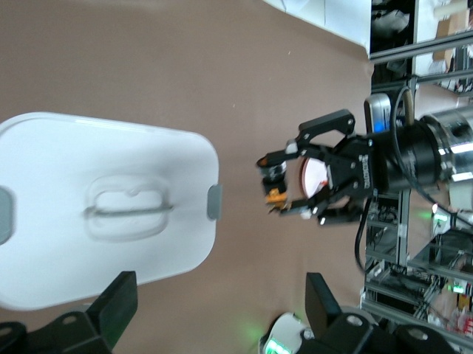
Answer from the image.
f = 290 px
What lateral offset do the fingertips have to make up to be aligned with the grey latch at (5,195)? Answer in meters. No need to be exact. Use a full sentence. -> The lateral move that lines the hand up with the grey latch at (5,195) is 0.24 meters to the left.
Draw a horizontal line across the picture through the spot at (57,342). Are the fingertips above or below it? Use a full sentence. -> In the picture, the fingertips are above the spot at (57,342).
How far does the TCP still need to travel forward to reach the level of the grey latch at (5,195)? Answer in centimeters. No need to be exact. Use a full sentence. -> Depth-wise, along the approach, the grey latch at (5,195) lies in front of the fingers by 15 centimeters.
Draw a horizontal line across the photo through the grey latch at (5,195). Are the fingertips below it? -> Yes.
